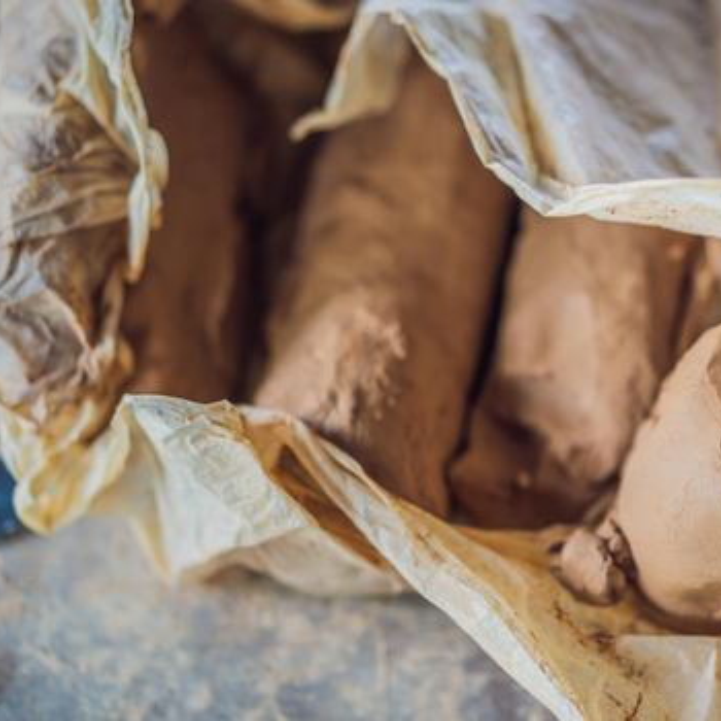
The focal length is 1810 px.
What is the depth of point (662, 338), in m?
0.819
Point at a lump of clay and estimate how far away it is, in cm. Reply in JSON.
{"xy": [392, 291], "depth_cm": 81.5}
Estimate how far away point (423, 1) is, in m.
0.757
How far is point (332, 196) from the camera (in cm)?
86.4
